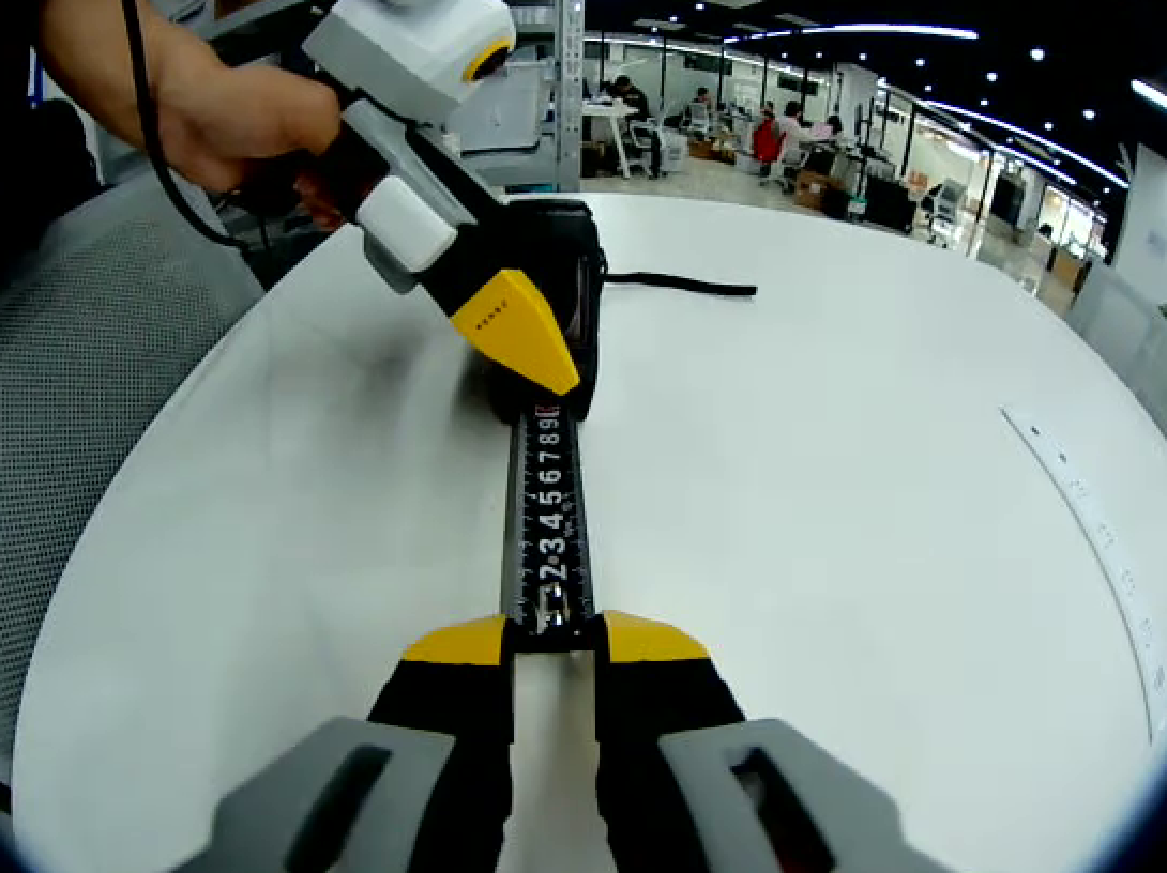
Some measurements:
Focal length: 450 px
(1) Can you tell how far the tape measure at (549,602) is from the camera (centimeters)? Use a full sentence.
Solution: Looking through the camera, the tape measure at (549,602) is about 11.8 centimeters away.
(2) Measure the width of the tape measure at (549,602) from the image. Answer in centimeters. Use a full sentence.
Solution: From the image, the width of the tape measure at (549,602) is estimated at 2.5 centimeters.
